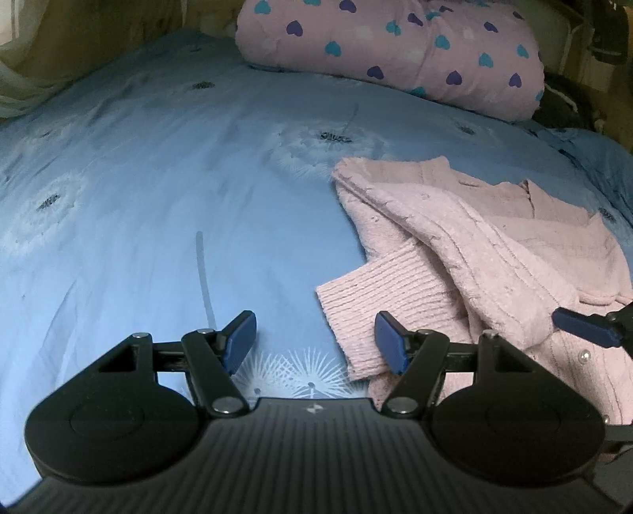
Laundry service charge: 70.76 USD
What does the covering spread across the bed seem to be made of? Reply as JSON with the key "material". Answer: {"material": "woven fabric"}
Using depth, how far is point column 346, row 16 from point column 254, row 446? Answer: 76.4 cm
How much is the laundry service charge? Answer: The laundry service charge is 70.76 USD.
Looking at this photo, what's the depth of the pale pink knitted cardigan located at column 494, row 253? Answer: 17.8 cm
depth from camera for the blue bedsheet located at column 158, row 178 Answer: 28.6 cm
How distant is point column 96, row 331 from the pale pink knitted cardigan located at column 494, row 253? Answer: 27.9 cm
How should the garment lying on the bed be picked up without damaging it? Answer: Grip a thick fold gently and lift slowly so the knit doesn't snag or stretch.
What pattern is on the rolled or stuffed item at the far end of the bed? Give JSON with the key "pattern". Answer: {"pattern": "scattered hearts"}
